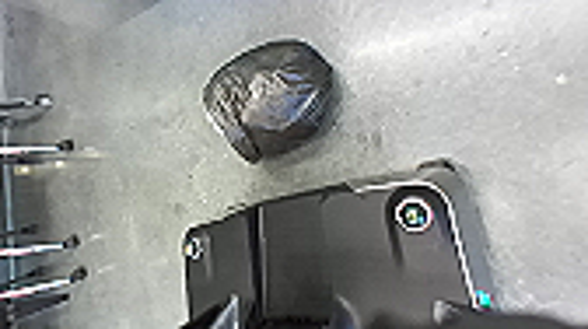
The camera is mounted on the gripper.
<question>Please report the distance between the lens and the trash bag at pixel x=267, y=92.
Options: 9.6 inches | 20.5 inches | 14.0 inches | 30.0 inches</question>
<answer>30.0 inches</answer>
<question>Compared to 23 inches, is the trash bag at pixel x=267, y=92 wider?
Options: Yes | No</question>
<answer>No</answer>
